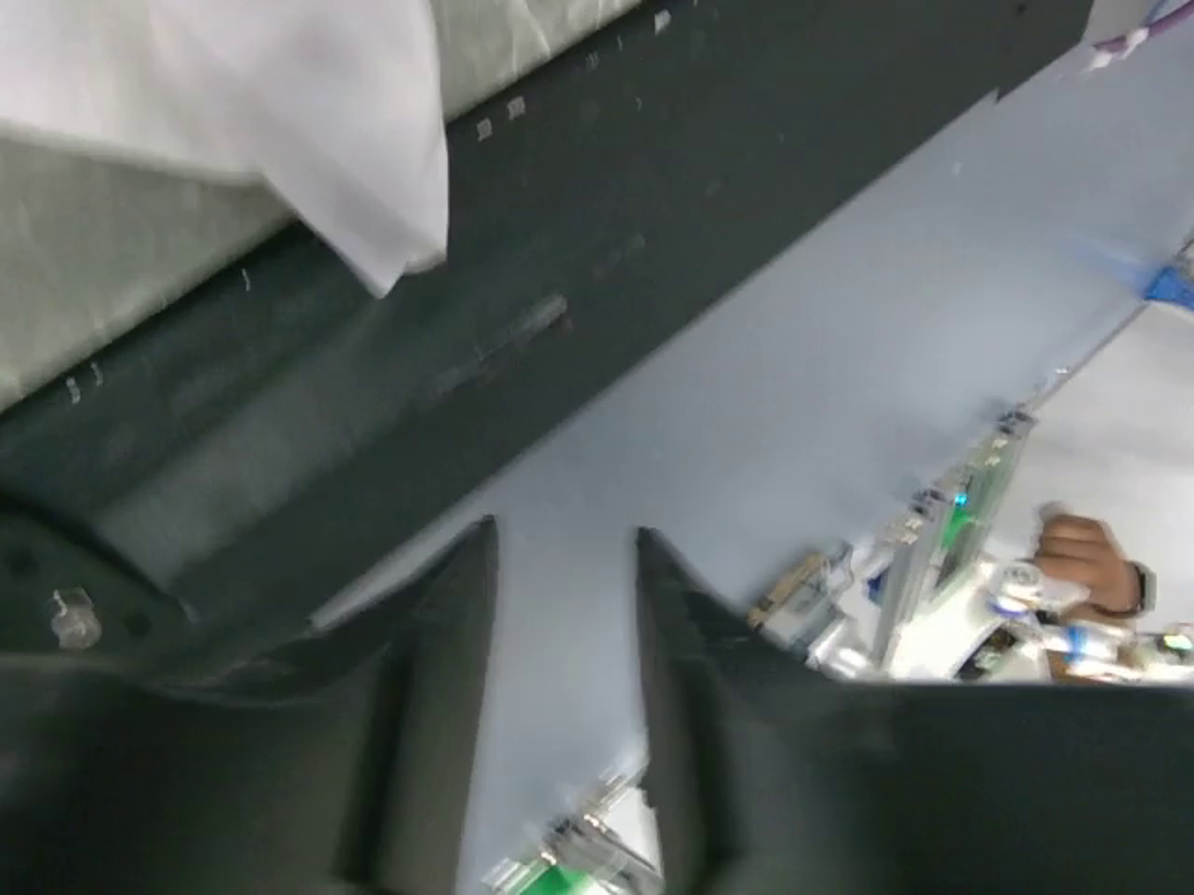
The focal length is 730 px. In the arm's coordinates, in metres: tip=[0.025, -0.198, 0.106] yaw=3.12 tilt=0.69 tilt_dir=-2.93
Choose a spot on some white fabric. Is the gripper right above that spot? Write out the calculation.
White fabric: pixel (308, 97)
Where the gripper would land: (360, 333)
Gap right in the image ≈ 0.002 m
Gap up in the image ≈ 0.063 m
Image right, in the arm's axes = (cos(yaw), sin(yaw)) = (cos(3.12), sin(3.12)) = (-1.000, 0.022)
Image up, in the arm's axes = (-sin(yaw), cos(yaw)) = (-0.022, -1.000)
Move = gap right · image right + gap up · image up = 0.002 · (-1.000, 0.022) + 0.063 · (-0.022, -1.000) = (-0.003, -0.063) m
Target = tip + move = (0.025, -0.198) + (-0.003, -0.063) = (0.022, -0.261) m
Distance to move = √((-0.003)² + (-0.063)²) = 0.063 m
Lined up (within 0.02 m)? 0.063 ≥ 0.02, so no
